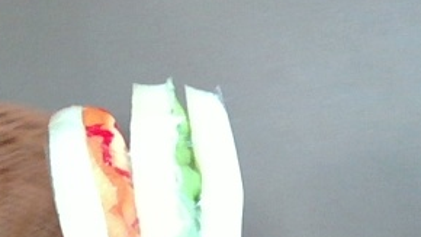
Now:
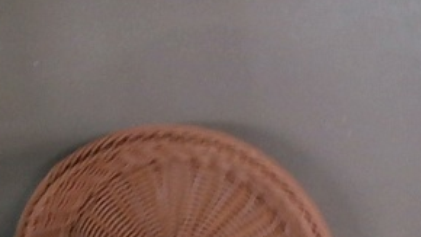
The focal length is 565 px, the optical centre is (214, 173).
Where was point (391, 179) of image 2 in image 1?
[297, 184]
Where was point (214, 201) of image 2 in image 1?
[33, 231]
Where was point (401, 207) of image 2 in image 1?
[316, 226]
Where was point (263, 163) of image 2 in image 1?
hidden
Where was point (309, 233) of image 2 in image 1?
out of view
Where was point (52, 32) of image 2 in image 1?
out of view
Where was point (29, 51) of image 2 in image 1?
out of view
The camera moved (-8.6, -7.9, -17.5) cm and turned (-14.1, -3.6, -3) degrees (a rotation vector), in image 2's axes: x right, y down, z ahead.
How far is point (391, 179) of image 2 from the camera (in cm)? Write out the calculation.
In image 1: (297, 184)
Lens distortion: small
Without the rotation = (297, 184) rotated by (14.1, 3.6, 3) degrees = (339, 48)
Parallax in y = 48 - 179 = -131 px
Pixels from centre = 48 - 173 = -125 px
Depth = (focal length * move down - pixels from centre * move ahead) / parallax = (565 * (-7.9) - (-125) * (-17.5)) / (-131) = (-4463.5 - 2187.5) / (-131) = -6651 / (-131) = 50.8 cm
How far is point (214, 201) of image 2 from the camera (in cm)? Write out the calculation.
In image 1: (33, 231)
Lens distortion: small
Without the rotation = (33, 231) rotated by (14.1, 3.6, 3) degrees = (71, 83)
Parallax in x = 71 - 214 = -143 px
Pixels from centre = 71 - 214 = -143 px
Depth = (focal length * move right - pixels from centre * move ahead) / parallax = (565 * (-8.6) - (-143) * (-17.5)) / (-143) = (-4859 - 2502.5) / (-143) = -7361.5 / (-143) = 51.5 cm
